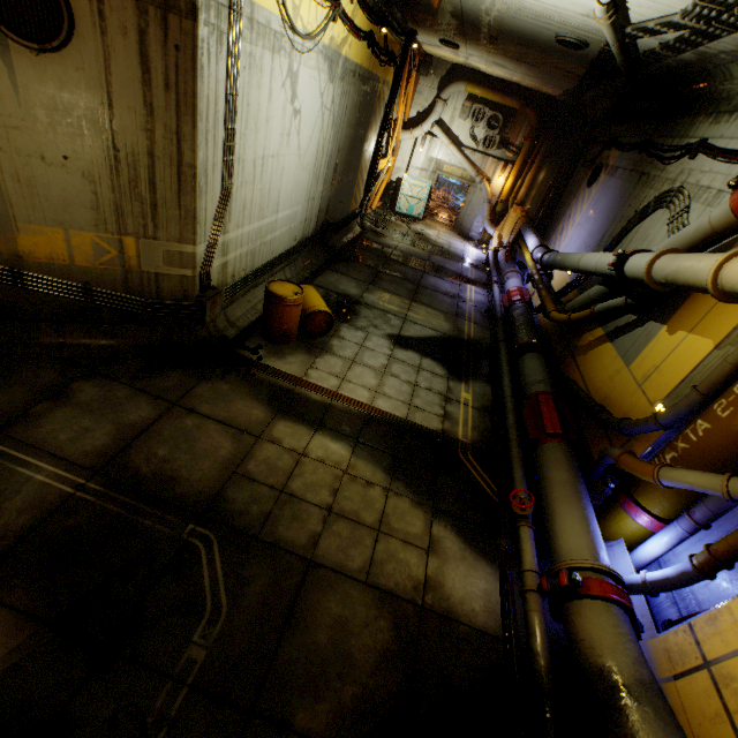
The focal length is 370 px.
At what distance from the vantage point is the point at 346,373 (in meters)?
7.99

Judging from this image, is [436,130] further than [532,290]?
Yes

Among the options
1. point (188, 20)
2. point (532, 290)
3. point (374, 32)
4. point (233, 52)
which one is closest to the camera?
point (188, 20)

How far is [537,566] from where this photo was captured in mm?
5199

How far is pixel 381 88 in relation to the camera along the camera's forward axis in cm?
1280

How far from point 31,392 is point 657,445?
32.0 feet

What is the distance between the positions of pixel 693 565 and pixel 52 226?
32.1 ft

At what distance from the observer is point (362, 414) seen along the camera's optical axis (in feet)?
23.2

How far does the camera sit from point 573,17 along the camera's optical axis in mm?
7570

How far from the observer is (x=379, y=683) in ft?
12.8

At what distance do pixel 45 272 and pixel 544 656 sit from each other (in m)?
8.57

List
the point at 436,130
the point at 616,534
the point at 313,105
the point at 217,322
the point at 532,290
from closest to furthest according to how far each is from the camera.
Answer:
1. the point at 616,534
2. the point at 217,322
3. the point at 313,105
4. the point at 532,290
5. the point at 436,130

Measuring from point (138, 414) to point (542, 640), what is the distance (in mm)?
6288

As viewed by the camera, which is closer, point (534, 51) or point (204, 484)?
point (204, 484)

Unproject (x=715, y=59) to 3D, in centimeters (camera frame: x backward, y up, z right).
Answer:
(-718, 603, 675)

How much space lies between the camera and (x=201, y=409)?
6.09 meters

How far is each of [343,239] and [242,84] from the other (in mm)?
9072

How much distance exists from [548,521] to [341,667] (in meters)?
3.64

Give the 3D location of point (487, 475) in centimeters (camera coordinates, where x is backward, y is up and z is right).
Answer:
(-672, -194, 215)

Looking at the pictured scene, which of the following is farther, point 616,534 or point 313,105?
point 313,105

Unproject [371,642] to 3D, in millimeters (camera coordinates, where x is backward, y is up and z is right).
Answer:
(-4156, -3085, 32)

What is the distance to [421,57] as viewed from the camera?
1759 cm

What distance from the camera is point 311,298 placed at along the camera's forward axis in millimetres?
8555
